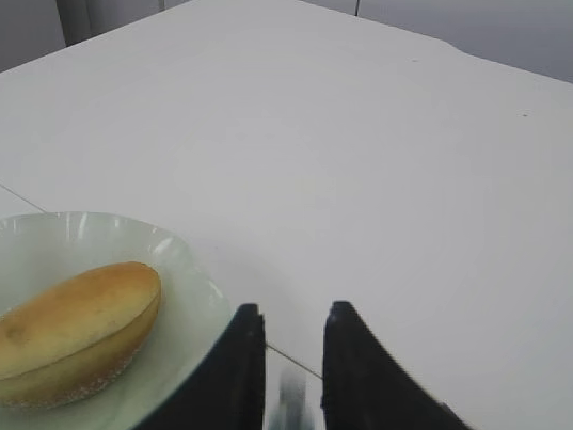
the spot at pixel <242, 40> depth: 33 inches
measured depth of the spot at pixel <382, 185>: 21 inches
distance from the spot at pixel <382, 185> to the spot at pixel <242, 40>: 17 inches
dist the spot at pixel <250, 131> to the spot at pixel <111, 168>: 6 inches
